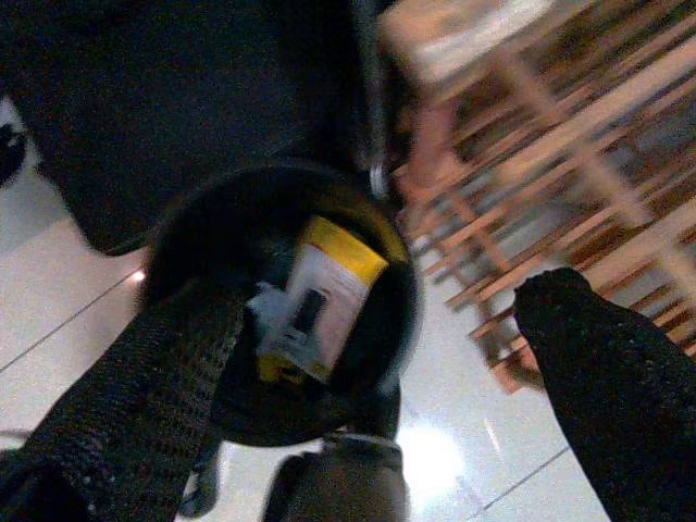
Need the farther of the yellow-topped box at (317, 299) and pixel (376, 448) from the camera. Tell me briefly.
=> Looks like the yellow-topped box at (317, 299).
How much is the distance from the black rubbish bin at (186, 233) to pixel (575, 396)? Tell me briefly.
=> Estimated: 399 mm.
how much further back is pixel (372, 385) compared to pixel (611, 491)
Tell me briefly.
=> Around 300 mm deeper.
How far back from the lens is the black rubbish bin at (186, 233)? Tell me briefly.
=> 424 mm from the camera.
